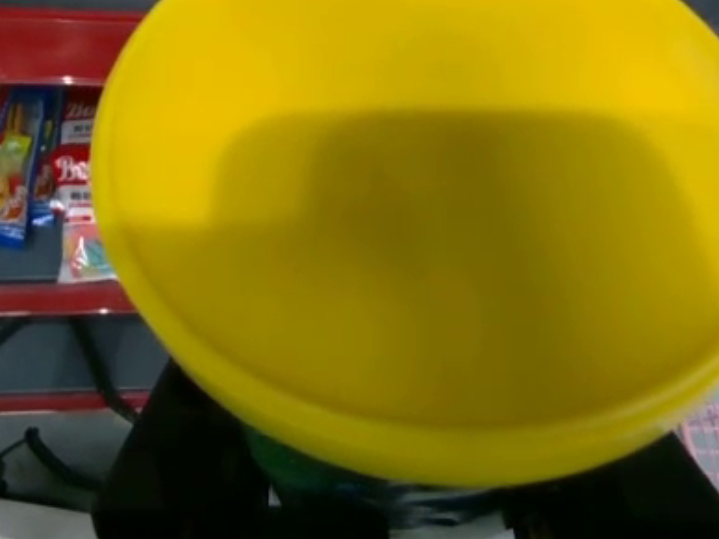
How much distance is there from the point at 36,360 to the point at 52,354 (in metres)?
0.028

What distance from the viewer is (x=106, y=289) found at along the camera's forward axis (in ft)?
2.197

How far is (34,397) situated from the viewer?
99.0 cm

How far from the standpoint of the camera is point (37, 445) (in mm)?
1032

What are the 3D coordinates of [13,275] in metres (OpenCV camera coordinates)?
(-0.386, 0.007, 0.648)

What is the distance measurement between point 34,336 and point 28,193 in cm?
44.3

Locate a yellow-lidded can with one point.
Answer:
[440,189]

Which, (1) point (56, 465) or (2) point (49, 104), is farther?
(1) point (56, 465)

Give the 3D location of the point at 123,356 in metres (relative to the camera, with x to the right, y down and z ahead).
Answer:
(-0.410, 0.152, 1.025)

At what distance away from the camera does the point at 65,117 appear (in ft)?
2.354

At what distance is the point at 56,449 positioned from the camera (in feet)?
3.428

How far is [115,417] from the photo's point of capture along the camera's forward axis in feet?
3.502

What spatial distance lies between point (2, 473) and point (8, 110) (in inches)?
25.81

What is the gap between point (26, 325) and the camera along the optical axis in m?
1.014

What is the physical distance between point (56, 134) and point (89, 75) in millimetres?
448

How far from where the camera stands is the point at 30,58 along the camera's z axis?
0.306m
